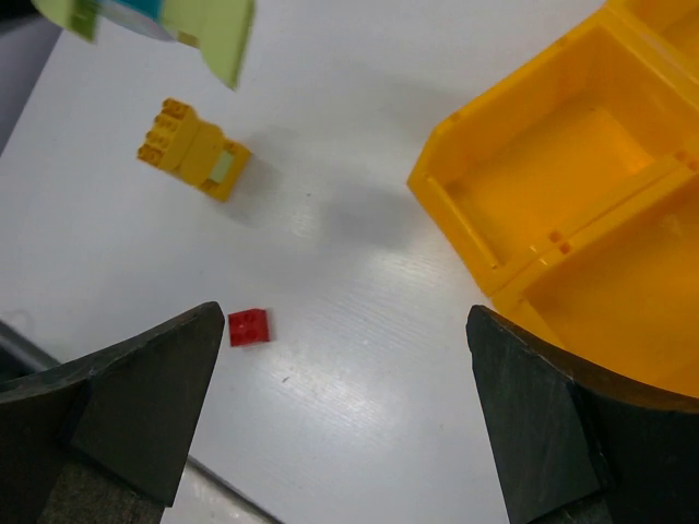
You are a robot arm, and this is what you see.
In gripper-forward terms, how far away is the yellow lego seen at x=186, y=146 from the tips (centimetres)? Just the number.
25
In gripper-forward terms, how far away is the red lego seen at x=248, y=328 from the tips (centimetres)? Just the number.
13
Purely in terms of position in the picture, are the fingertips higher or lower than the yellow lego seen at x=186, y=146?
Lower
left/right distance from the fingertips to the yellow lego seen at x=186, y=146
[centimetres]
left by 15
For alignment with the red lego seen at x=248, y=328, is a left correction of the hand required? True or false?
True
